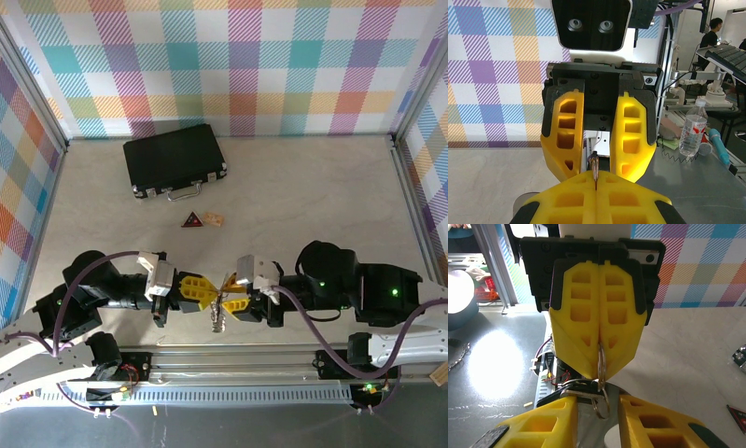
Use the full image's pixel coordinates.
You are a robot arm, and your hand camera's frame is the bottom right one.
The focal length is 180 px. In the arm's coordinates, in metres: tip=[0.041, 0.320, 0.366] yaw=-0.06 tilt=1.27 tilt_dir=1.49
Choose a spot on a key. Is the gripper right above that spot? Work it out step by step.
Key: pixel (578, 388)
Where the gripper would land: (597, 406)
Gap right in the picture ≈ -0.010 m
Gap up in the picture ≈ 0.005 m
Picture right, in the arm's axes = (cos(yaw), sin(yaw)) = (cos(-0.06), sin(-0.06)) = (0.998, -0.060)
Picture up, in the arm's axes = (-sin(yaw), cos(yaw)) = (0.060, 0.998)
Move = gap right * picture right + gap up * picture up = -0.010 * (0.998, -0.060) + 0.005 * (0.060, 0.998) = (-0.010, 0.006) m
New position = tip + move = (0.041, 0.320) + (-0.010, 0.006) = (0.031, 0.326) m
Length of the move = sqrt((-0.010)^2 + 0.006^2) = 0.012 m
Lined up (within 0.02 m)? 0.012 < 0.02, so yes
